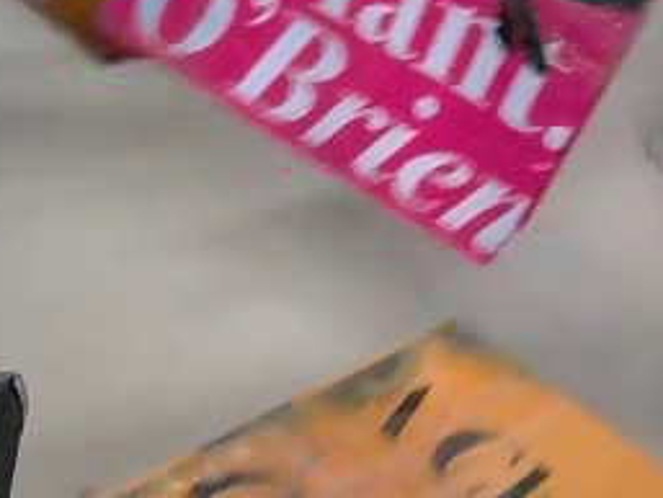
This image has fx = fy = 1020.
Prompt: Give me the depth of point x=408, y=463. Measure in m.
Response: 0.295 m

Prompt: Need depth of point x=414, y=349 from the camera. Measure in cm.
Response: 33.1 cm

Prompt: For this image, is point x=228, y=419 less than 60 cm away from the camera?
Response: Yes

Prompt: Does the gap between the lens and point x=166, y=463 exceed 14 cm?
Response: Yes

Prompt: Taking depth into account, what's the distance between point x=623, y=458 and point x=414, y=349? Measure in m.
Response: 0.072 m

